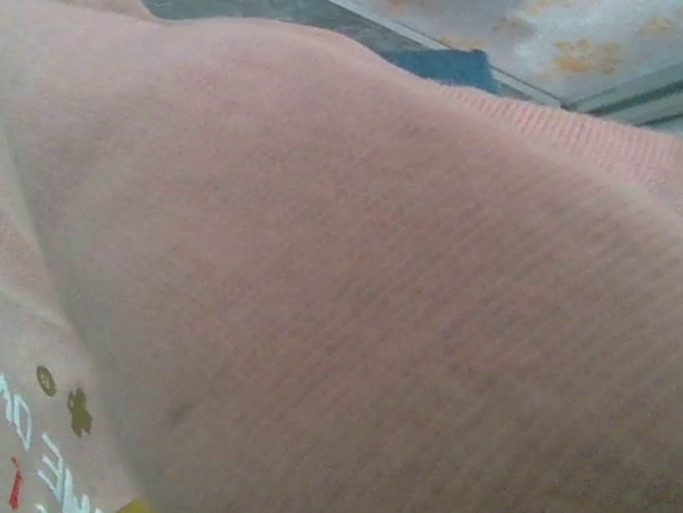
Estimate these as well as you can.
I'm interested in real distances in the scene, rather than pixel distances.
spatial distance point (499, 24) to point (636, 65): 11 cm
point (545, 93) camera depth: 50 cm
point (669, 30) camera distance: 39 cm
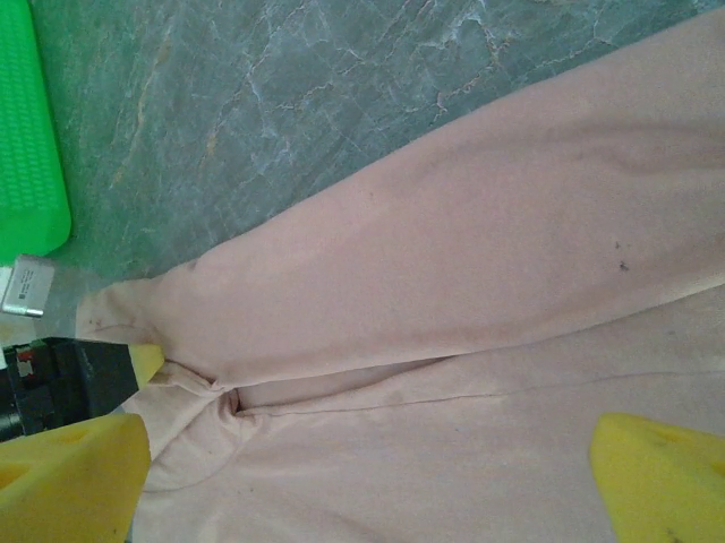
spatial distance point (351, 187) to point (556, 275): 12 cm
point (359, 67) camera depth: 24 cm
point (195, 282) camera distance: 36 cm
